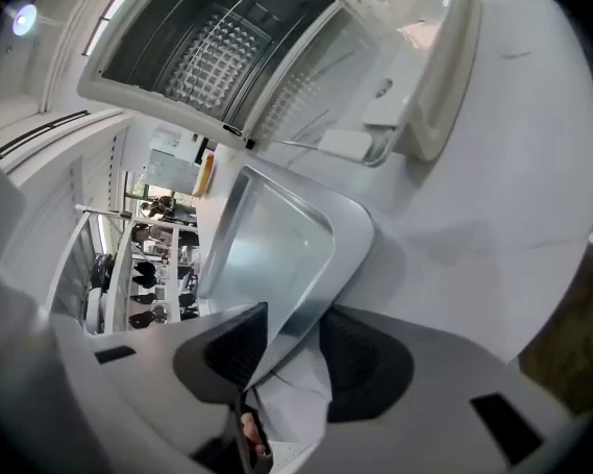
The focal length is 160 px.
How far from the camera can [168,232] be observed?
4.735 ft

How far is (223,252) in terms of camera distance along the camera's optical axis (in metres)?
0.248

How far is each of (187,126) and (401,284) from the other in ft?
0.893

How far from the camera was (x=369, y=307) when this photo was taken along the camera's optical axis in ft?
0.303

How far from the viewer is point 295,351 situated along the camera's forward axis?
120 mm

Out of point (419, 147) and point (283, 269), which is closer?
point (419, 147)

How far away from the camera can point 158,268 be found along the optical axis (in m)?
1.428

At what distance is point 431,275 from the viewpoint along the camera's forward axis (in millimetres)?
70

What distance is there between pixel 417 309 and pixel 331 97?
0.197 meters

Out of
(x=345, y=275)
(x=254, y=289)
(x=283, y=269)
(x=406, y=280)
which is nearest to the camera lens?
(x=406, y=280)

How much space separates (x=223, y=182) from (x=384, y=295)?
354 mm

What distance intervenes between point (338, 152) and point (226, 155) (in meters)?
0.388

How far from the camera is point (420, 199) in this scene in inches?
3.04

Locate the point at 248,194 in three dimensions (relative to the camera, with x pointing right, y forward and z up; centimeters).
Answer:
(-7.0, 22.0, 6.3)

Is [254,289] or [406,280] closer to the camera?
[406,280]

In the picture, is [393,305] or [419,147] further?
[393,305]

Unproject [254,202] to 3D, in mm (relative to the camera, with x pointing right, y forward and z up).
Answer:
(-56, 203, 46)

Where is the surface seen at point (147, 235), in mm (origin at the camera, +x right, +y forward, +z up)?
(-1654, 1354, -5)

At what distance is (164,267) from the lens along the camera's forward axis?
1444 mm

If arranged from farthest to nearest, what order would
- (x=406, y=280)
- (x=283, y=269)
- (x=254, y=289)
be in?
(x=254, y=289) > (x=283, y=269) > (x=406, y=280)

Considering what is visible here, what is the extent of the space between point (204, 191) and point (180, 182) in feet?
13.456

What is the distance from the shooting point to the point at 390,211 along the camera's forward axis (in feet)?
0.294

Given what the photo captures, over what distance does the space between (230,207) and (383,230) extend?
21.2cm
